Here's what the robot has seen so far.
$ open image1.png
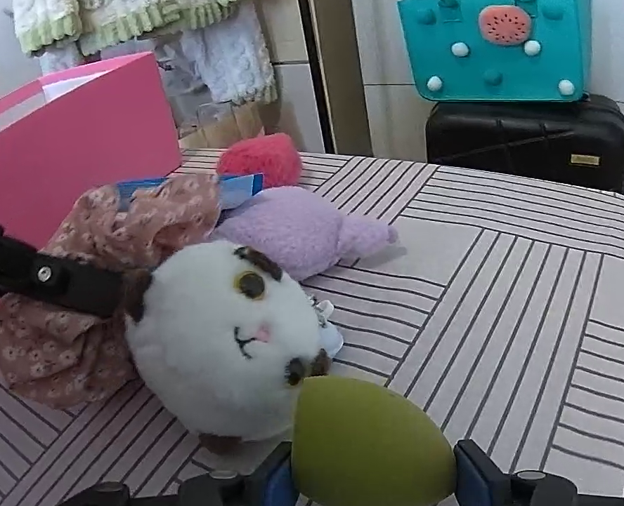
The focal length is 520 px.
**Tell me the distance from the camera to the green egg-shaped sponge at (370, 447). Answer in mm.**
120 mm.

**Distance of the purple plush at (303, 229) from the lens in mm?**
267 mm.

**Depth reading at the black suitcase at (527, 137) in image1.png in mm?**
790 mm.

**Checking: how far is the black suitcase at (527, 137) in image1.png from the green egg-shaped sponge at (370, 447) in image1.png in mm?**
786 mm.

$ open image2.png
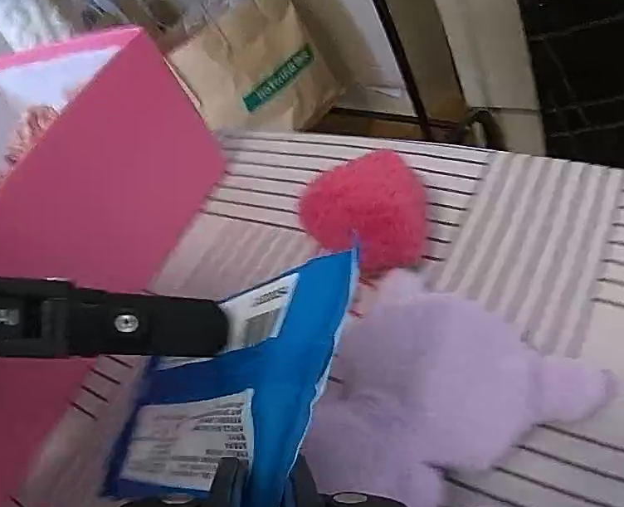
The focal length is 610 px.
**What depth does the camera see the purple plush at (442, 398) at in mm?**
198 mm.

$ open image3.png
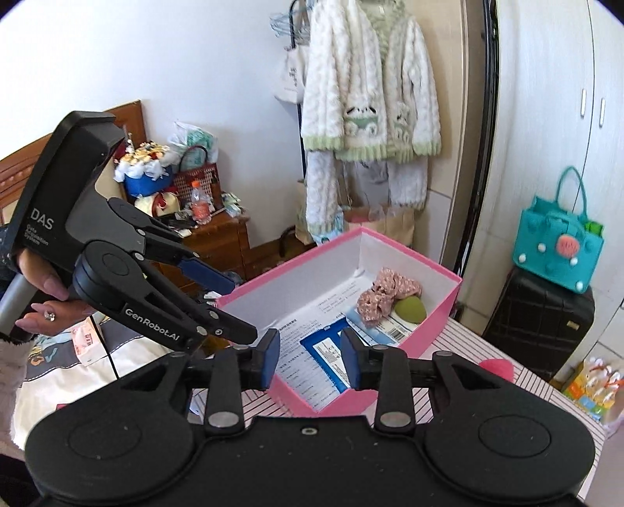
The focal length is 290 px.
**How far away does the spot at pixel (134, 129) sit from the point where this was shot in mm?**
975 mm.

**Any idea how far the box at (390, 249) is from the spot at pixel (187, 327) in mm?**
387 mm.

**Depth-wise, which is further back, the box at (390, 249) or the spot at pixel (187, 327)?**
The box at (390, 249).

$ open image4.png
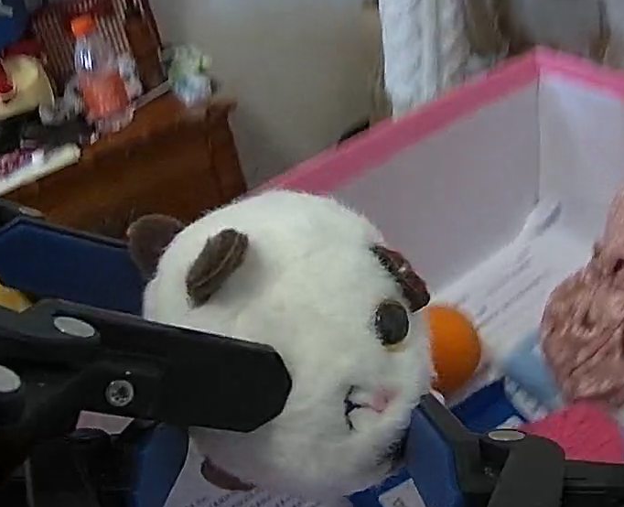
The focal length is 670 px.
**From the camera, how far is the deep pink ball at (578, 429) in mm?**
214 mm.

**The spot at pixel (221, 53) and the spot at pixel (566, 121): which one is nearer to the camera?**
The spot at pixel (566, 121).

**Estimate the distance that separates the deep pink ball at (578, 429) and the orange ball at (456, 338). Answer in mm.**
81 mm.

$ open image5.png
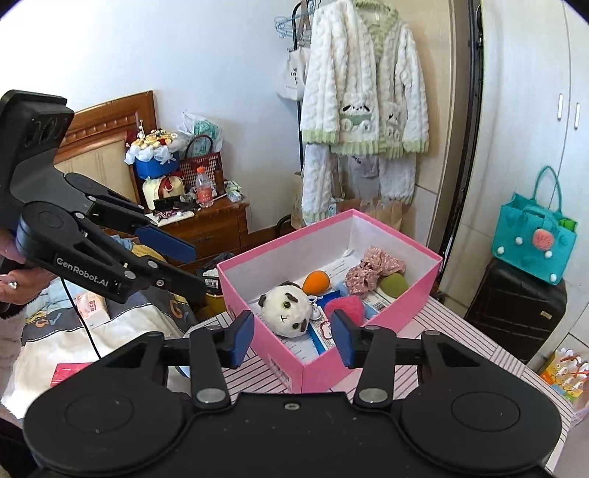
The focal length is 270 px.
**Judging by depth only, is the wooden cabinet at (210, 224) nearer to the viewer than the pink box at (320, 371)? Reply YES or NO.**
NO.

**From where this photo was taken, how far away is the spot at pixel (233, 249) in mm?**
1257 mm.

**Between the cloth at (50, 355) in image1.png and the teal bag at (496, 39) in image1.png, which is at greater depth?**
The teal bag.

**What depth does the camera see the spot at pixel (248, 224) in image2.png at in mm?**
343 mm.

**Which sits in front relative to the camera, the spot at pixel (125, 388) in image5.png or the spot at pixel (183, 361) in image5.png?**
The spot at pixel (125, 388) in image5.png.

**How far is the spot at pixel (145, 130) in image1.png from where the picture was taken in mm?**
423 mm.

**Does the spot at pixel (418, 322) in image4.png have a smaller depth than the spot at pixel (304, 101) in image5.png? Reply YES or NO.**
YES.

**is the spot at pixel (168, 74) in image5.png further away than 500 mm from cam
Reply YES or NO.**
YES.

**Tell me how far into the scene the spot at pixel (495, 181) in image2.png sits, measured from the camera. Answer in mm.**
297 mm.

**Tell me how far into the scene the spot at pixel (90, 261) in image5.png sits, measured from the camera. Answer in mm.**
117 mm.

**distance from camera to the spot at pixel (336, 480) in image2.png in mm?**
191 mm.

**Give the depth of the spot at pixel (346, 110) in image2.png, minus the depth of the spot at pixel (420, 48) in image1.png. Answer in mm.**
571 mm.

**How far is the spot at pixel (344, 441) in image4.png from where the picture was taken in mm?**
138 mm.

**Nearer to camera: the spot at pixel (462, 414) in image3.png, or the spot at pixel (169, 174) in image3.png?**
The spot at pixel (462, 414) in image3.png.

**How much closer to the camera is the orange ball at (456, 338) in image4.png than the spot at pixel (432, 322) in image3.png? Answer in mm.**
70 mm.

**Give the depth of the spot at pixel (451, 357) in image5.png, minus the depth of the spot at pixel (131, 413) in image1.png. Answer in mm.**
-144 mm.

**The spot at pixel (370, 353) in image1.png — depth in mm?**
224 mm.

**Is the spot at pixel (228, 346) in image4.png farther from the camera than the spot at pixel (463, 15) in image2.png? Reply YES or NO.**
NO.

